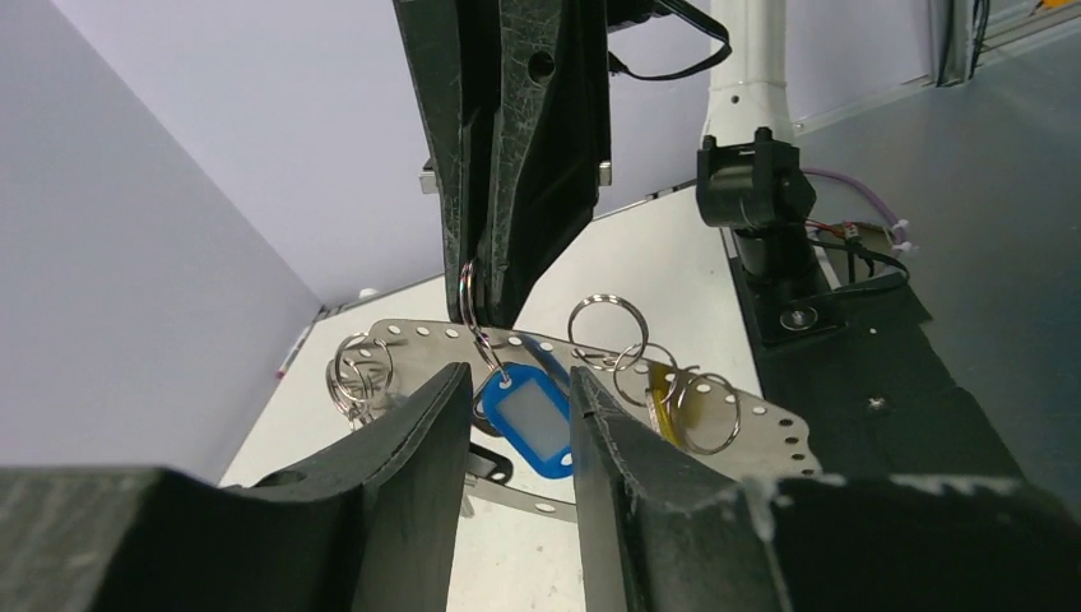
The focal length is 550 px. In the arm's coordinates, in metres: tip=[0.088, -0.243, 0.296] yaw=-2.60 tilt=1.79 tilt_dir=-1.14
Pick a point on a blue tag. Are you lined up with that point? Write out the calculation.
Blue tag: at (527, 408)
Going straight down, the gripper lands at: (547, 418)
Offset right in the image ≈ -0.005 m
Offset up in the image ≈ 0.004 m
Image right, in the arm's axes = (cos(yaw), sin(yaw)) = (cos(-2.60), sin(-2.60)) = (-0.857, -0.516)
Image up, in the arm's axes = (-sin(yaw), cos(yaw)) = (0.516, -0.857)
Move = offset right * image right + offset up * image up = -0.005 * (-0.857, -0.516) + 0.004 * (0.516, -0.857) = (0.006, -0.001) m
Target = tip + move = (0.088, -0.243) + (0.006, -0.001) = (0.094, -0.244) m
Length of the move = sqrt(0.006^2 + (-0.001)^2) = 0.006 m
Lined up (within 0.02 m)? 0.006 < 0.02, so yes
